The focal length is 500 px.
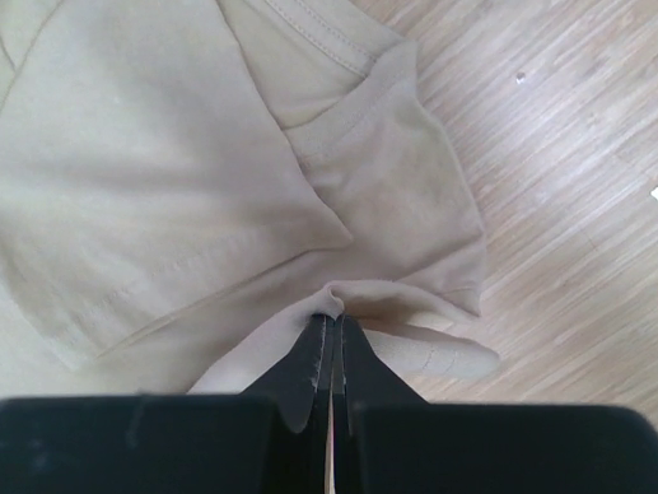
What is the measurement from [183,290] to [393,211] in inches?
4.71

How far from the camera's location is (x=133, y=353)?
0.285 m

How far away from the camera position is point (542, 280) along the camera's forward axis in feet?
0.815

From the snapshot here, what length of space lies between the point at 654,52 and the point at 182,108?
216mm

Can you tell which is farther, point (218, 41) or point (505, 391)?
point (505, 391)

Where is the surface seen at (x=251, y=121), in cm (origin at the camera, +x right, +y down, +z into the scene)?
(-3.7, -6.0, 24.2)

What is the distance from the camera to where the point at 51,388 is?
0.297 metres

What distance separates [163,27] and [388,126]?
0.114 m

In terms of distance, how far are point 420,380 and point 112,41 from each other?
230 millimetres

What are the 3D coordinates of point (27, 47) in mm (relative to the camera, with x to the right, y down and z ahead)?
(-144, -95, 245)

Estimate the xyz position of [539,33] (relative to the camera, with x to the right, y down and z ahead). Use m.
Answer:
(0.092, -0.094, 0.219)

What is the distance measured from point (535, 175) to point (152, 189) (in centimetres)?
18.9

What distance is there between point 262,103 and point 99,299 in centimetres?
14.0

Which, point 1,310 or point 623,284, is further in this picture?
point 1,310

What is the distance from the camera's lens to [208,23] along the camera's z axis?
0.763 feet

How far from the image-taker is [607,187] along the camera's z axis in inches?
9.17

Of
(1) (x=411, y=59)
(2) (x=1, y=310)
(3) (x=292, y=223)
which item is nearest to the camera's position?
(1) (x=411, y=59)

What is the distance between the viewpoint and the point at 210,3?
0.754 feet

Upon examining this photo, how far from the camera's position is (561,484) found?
30mm

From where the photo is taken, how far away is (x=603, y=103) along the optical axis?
0.733 feet

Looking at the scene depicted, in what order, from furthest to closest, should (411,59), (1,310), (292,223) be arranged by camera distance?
(1,310)
(292,223)
(411,59)

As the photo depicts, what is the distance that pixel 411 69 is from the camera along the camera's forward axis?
228 millimetres

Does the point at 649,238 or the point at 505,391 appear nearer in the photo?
the point at 649,238
